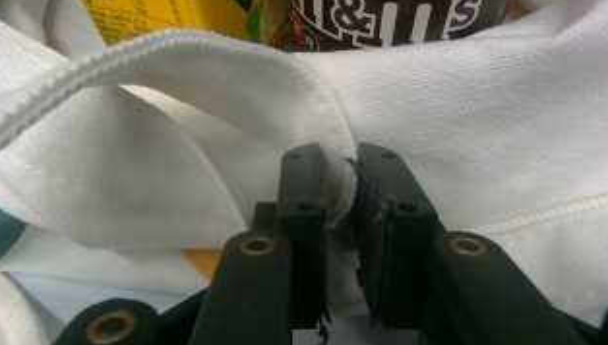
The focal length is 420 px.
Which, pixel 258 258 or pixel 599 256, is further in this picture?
pixel 599 256

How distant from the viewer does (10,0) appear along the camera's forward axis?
162 mm

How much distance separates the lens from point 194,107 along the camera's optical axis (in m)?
0.092

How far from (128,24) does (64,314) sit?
0.082 metres

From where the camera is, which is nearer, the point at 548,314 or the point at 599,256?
the point at 548,314

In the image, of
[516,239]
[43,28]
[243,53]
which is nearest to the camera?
[243,53]

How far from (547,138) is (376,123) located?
4.4 centimetres

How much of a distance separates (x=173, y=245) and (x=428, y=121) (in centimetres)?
6.6

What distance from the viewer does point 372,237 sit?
0.079m

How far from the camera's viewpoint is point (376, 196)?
7.8cm

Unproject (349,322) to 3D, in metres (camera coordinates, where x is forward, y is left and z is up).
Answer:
(0.103, -0.011, -0.036)

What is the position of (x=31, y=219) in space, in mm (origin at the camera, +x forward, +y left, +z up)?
(86, 57, -10)

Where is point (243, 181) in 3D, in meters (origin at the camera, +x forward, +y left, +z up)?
(0.096, 0.014, -0.002)

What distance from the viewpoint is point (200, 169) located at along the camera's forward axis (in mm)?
87

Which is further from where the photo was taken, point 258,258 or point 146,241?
point 146,241

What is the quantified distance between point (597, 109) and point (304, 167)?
0.068 meters

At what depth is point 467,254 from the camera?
66 mm

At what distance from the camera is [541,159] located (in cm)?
10.4

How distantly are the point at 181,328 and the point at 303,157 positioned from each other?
0.041 m

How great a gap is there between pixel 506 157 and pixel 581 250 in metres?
0.026

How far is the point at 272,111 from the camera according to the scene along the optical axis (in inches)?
3.54

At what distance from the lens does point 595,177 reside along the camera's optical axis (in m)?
0.103

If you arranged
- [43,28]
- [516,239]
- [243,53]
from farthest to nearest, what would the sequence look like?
[43,28]
[516,239]
[243,53]
